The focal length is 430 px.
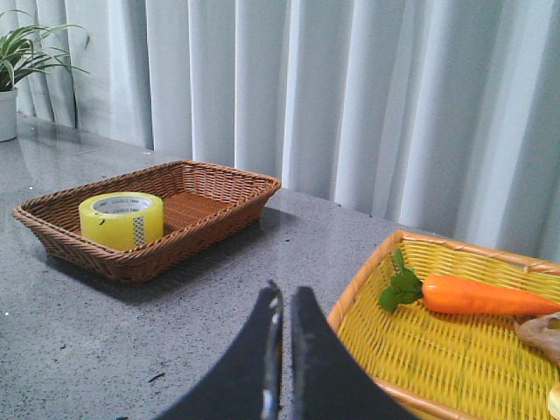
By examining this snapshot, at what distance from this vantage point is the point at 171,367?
0.403m

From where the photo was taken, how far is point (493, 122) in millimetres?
678

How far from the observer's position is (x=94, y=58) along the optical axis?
3.844 ft

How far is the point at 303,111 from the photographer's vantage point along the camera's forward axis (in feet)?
2.731

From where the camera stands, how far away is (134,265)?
0.489 meters

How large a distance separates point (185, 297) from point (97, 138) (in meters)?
0.886

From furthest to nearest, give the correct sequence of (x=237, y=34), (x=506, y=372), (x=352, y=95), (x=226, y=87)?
(x=226, y=87) → (x=237, y=34) → (x=352, y=95) → (x=506, y=372)

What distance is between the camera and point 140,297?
506mm

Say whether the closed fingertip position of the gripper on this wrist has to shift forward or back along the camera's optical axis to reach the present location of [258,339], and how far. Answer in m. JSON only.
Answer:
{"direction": "back", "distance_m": 0.032}

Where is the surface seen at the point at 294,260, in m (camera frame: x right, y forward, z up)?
(0.015, 0.605, -0.084)

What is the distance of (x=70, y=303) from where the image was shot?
490mm

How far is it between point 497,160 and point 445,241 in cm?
22.2

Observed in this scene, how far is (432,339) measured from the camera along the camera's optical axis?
443 millimetres

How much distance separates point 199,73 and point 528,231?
70.2cm

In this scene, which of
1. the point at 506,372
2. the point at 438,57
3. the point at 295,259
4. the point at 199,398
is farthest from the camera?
the point at 438,57

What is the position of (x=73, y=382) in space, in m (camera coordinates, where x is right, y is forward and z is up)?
(-0.185, 0.380, -0.160)

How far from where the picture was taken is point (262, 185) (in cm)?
73.0

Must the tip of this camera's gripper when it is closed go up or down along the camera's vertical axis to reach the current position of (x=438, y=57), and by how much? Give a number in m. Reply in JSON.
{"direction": "up", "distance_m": 0.254}

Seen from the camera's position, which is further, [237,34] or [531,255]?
[237,34]

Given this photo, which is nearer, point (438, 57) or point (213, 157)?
point (438, 57)

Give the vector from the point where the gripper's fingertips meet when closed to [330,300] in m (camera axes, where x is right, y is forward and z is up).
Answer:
(0.056, 0.399, -0.088)

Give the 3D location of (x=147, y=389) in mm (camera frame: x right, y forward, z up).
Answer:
(-119, 376, -165)

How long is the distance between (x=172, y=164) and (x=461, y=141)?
511 mm

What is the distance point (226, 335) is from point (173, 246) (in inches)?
5.41

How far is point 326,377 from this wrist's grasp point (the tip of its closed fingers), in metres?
0.046

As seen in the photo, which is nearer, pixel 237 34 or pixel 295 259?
pixel 295 259

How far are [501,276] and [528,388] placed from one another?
0.462 ft
